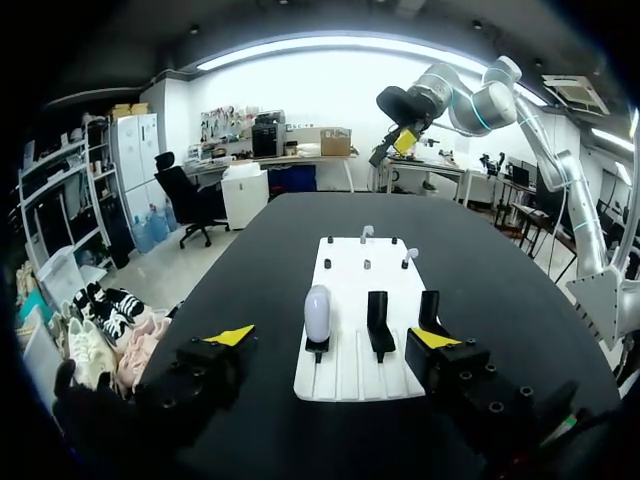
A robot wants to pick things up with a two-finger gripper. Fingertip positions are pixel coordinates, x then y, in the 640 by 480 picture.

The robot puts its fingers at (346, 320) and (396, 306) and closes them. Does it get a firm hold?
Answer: Yes

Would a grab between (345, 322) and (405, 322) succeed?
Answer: Yes

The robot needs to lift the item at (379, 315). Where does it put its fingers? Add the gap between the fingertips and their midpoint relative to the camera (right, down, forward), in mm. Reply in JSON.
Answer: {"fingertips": [[355, 333], [396, 332]], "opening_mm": 43, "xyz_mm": [43, 84, 203]}

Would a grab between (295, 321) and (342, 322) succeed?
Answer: Yes

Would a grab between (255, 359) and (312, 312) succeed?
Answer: No

